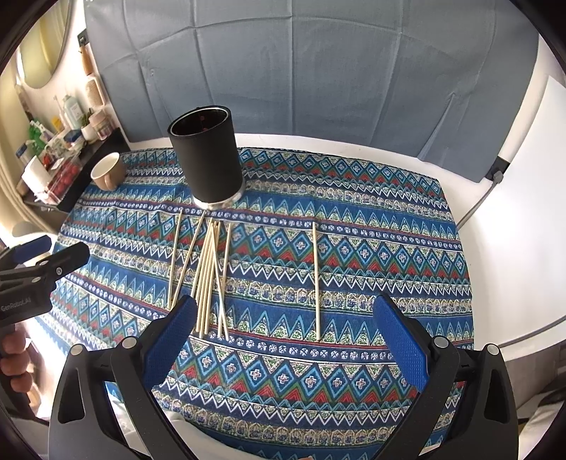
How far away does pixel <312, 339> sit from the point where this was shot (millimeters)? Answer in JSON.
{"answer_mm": 275}
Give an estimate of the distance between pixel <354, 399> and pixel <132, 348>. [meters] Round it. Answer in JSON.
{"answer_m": 0.29}
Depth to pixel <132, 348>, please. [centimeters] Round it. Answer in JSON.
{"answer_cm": 6}
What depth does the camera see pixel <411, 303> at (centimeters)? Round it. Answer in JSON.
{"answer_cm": 29}
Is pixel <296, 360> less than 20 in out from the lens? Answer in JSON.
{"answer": true}
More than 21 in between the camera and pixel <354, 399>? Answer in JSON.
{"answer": false}
